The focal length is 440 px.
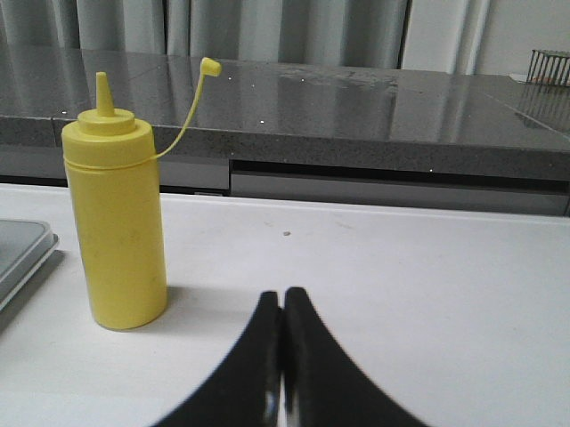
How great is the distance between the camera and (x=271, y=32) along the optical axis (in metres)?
1.091

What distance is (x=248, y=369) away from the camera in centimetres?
7.6

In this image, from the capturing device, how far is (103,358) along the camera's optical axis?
1.090 ft

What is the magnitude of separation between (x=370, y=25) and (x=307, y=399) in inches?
45.14

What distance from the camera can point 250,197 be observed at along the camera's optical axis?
23.92 inches

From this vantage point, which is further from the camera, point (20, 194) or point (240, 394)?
point (20, 194)

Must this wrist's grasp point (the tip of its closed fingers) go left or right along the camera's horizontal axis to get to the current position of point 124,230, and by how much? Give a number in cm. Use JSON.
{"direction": "left", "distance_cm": 11.8}

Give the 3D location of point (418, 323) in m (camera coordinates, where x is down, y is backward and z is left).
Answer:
(0.105, -0.386, -0.119)

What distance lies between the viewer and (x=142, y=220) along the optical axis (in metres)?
0.326

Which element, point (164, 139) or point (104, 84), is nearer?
point (104, 84)

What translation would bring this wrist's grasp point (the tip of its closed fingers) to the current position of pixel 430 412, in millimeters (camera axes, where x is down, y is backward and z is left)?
(112, -188, -99)

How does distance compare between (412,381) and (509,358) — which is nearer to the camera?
(412,381)

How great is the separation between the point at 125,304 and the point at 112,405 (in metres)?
0.076

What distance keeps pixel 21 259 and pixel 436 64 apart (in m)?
1.002

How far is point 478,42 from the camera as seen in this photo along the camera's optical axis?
1.040 m

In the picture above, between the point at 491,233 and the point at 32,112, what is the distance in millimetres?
603

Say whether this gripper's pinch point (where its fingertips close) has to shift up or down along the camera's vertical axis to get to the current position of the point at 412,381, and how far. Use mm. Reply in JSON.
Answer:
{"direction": "down", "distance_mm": 100}

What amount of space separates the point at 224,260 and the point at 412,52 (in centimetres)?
84.5

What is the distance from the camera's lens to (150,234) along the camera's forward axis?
33.9 centimetres

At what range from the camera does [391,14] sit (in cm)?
105.5

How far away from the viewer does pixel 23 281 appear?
377 millimetres

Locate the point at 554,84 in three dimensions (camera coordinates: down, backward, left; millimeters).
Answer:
(-266, -996, -612)

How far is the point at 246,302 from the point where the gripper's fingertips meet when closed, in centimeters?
29.2

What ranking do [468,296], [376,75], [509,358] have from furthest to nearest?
[376,75]
[468,296]
[509,358]

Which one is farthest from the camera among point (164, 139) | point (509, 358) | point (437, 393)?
point (164, 139)

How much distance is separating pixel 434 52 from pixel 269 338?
1.123 meters

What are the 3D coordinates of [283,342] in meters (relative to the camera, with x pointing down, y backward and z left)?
(0.029, -0.090, 0.000)
